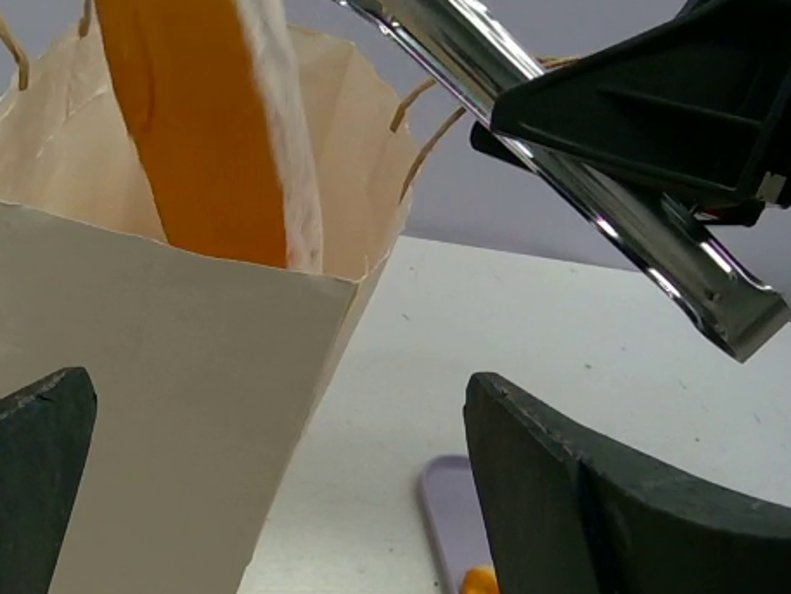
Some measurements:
lens-to-bag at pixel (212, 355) distance: 8in.
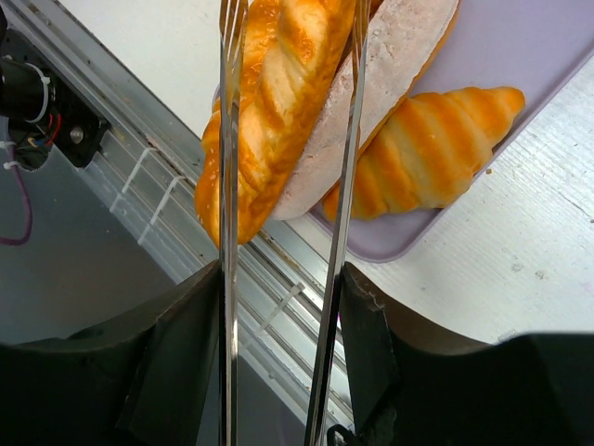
lens-to-croissant at pixel (421, 162) distance: 9in.
